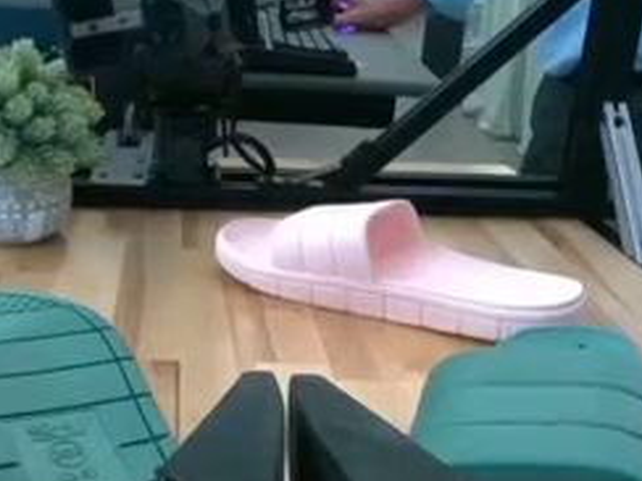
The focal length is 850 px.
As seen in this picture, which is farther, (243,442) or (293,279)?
(293,279)

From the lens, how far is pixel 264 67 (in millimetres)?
1008

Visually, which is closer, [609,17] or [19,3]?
[609,17]

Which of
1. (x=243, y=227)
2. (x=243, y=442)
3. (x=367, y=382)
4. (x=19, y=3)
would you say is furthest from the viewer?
(x=19, y=3)

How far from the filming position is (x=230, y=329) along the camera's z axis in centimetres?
52.6

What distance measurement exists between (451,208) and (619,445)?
1.539 feet

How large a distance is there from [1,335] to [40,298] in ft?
0.13

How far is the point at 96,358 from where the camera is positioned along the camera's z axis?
348 mm

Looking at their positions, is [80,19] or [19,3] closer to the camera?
[80,19]

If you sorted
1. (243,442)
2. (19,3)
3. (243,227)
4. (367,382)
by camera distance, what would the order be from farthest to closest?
1. (19,3)
2. (243,227)
3. (367,382)
4. (243,442)

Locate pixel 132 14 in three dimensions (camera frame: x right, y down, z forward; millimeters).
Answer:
(-127, -152, 563)

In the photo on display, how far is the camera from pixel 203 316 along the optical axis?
539 mm

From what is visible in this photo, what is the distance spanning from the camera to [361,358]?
19.83 inches

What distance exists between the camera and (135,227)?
26.84 inches

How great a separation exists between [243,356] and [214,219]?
24.4 cm

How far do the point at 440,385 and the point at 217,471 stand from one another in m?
0.30

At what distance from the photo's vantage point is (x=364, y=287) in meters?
0.57

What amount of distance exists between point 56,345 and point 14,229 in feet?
0.97

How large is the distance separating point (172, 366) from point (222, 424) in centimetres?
39.5

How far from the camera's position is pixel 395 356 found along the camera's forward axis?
0.51 meters

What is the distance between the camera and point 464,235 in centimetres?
72.4

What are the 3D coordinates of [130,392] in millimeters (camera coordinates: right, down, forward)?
(-77, 61, 334)

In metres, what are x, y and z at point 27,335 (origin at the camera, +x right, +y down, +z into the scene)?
(-0.127, 0.041, 0.353)
